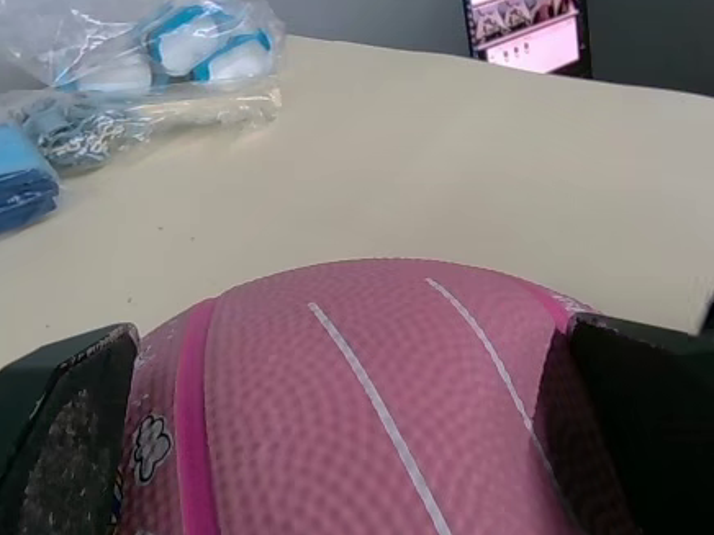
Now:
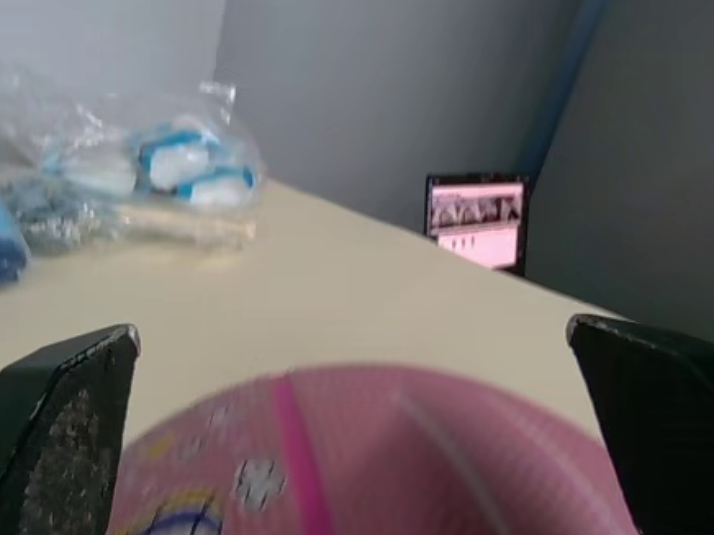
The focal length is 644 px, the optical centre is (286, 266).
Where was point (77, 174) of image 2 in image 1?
[91, 82]
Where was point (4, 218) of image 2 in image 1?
[26, 149]
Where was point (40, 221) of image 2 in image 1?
[63, 142]
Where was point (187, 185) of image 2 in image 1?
[203, 65]
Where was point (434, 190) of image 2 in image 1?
[473, 0]
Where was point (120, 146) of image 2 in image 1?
[125, 41]
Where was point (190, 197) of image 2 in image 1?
[209, 77]
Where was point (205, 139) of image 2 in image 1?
[209, 11]
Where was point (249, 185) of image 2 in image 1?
[267, 48]
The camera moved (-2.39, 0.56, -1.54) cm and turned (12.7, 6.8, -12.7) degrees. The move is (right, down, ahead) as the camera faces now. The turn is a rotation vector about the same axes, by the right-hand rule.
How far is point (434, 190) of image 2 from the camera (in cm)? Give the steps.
Match in image 1: (473, 0)
Lens distortion: small
Without the rotation = (473, 0) rotated by (-12.7, -6.8, 12.7) degrees = (419, 194)
Parallax in x = 419 - 434 = -15 px
Pixels from centre = 419 - 286 = 133 px
Depth = (focal length * move right - pixels from centre * move ahead) / parallax = (644 * (-2.39) - 133 * (-1.54)) / (-15) = (-1539.16 - (-204.82)) / (-15) = -1334.34 / (-15) = 89.0 cm
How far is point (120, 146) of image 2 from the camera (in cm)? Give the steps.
Match in image 1: (125, 41)
Lens distortion: small
Without the rotation = (125, 41) rotated by (-12.7, -6.8, 12.7) degrees = (90, 150)
Parallax in x = 90 - 120 = -30 px
Pixels from centre = 90 - 286 = -196 px
Depth = (focal length * move right - pixels from centre * move ahead) / parallax = (644 * (-2.39) - (-196) * (-1.54)) / (-30) = (-1539.16 - 301.84) / (-30) = -1841 / (-30) = 61.4 cm
